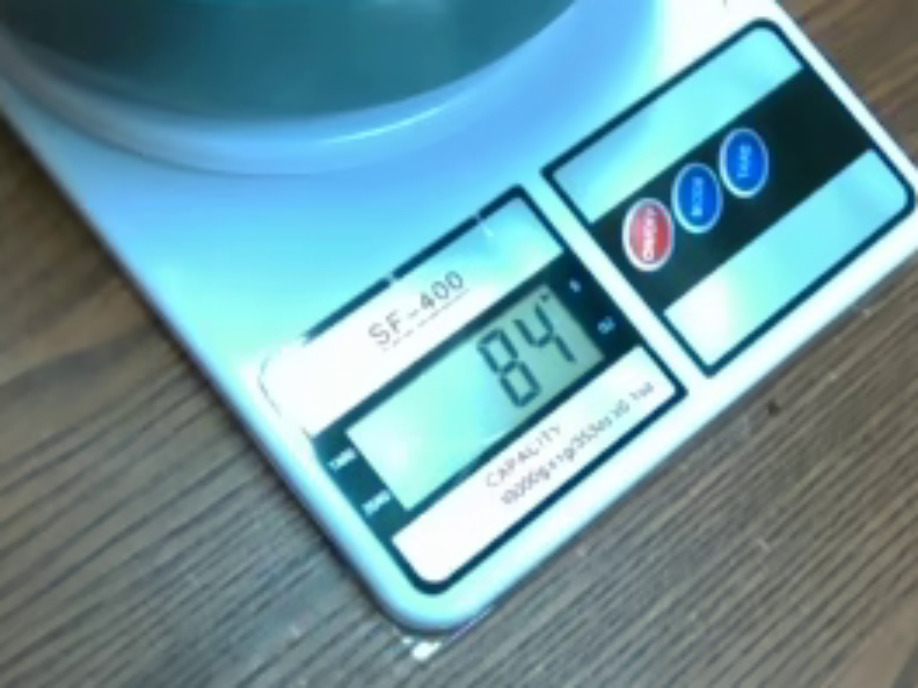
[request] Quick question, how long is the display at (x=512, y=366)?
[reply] 0.051 meters
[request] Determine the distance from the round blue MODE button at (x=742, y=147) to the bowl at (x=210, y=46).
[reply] 0.124 meters
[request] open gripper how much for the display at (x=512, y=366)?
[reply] 0.021 meters
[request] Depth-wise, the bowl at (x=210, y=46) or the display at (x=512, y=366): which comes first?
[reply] The bowl
